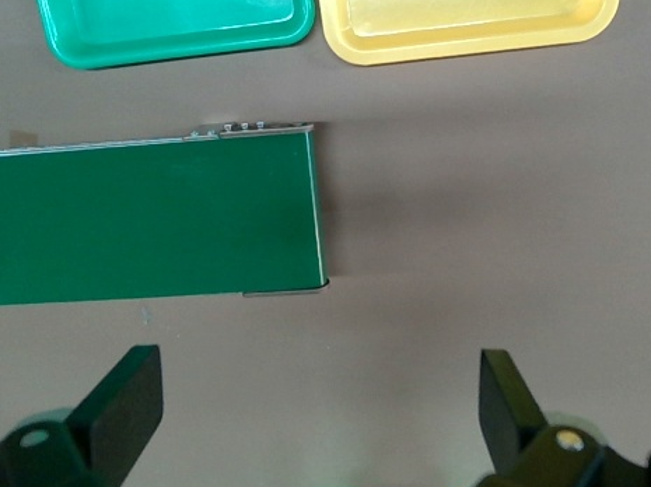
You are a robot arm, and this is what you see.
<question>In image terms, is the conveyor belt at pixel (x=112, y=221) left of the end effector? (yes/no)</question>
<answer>yes</answer>
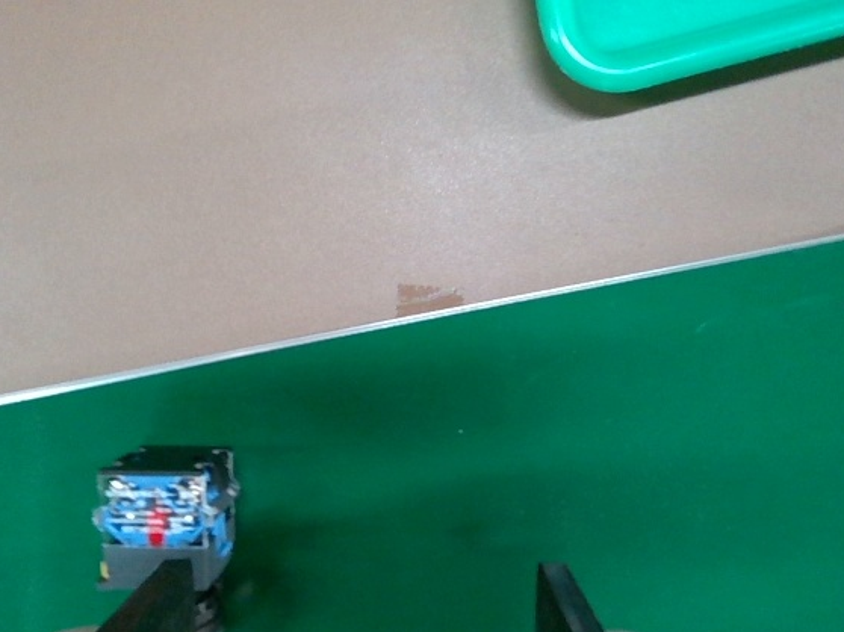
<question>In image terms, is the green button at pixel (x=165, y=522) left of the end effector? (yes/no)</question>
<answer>yes</answer>
